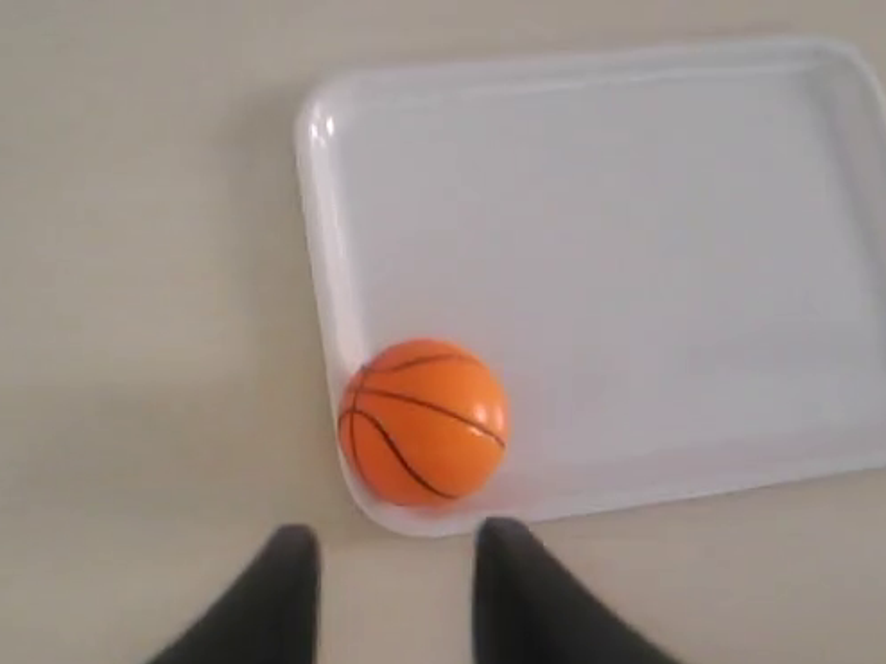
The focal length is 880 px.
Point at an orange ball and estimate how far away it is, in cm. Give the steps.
Pixel: (424, 422)
Edge pixels: (341, 409), (506, 439)
Span in pixels = sqrt((506 - 341)^2 + (439 - 409)^2) = 168 px
Real span ≈ 5.6 cm
Depth = focal length * real span / span in pixels = 880 * 5.6 / 168 = 29.3 cm
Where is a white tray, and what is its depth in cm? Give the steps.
Pixel: (687, 234)
Edge pixels: (601, 54), (668, 499)
Span in pixels = sqrt((668 - 601)^2 + (499 - 54)^2) = 450 px
Real span ≈ 19.1 cm
Depth = focal length * real span / span in pixels = 880 * 19.1 / 450 = 37.4 cm
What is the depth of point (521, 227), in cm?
36.3
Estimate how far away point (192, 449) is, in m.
0.329
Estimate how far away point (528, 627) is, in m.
0.089
